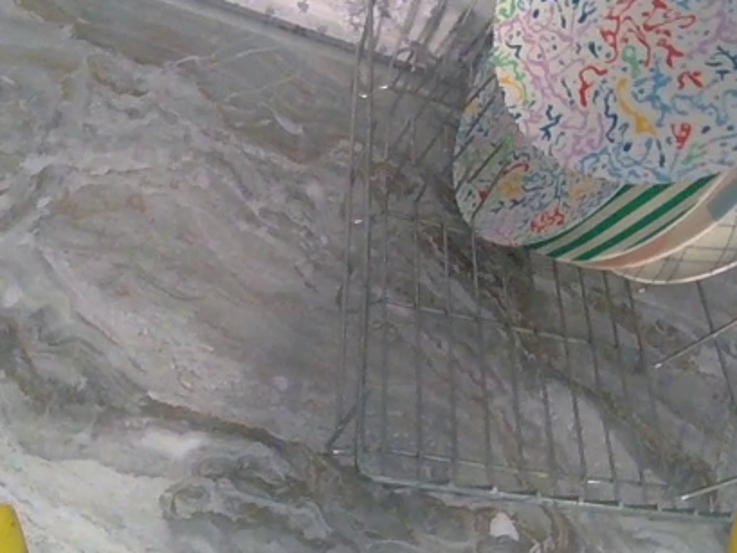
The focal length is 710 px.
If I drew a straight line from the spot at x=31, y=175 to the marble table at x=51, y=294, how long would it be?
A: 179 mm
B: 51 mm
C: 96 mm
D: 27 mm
C

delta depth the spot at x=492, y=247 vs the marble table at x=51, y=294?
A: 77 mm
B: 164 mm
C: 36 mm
B

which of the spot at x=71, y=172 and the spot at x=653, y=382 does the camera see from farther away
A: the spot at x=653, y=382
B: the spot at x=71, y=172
A

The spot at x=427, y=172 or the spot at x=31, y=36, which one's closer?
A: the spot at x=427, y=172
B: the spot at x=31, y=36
B

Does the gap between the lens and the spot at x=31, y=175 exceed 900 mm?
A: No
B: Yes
A

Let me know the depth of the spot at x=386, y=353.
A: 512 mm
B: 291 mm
A

